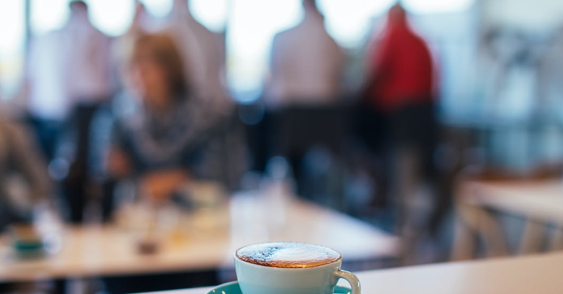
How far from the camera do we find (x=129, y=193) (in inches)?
99.8

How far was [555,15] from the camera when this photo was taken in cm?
540

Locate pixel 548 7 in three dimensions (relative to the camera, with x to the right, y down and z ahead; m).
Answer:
(2.22, -1.16, 5.49)

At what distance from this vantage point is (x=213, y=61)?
4.78m

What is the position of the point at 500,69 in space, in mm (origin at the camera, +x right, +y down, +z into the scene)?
(1880, -668, 5671)

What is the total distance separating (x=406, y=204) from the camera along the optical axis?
193 inches

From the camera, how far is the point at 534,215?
2.65 meters

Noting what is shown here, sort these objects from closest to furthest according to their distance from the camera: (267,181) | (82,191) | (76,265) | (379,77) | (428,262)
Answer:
1. (76,265)
2. (82,191)
3. (267,181)
4. (428,262)
5. (379,77)

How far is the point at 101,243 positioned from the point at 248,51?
11.7 ft

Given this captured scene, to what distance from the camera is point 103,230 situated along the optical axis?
2172 millimetres

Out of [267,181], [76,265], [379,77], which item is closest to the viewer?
[76,265]

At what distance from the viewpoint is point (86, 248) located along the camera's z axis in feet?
6.42

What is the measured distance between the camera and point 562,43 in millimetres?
5193

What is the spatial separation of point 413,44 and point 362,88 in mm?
492

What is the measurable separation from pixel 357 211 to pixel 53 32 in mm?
2666

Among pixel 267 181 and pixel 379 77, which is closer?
pixel 267 181

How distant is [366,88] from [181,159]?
2.30m

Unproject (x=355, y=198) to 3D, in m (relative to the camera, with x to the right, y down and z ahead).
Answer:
(0.62, 0.43, 5.54)

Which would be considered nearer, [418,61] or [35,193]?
[35,193]

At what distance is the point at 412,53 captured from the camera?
4537mm

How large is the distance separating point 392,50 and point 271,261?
13.3 ft

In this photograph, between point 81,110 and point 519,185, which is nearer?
point 519,185

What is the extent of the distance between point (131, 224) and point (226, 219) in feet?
1.01
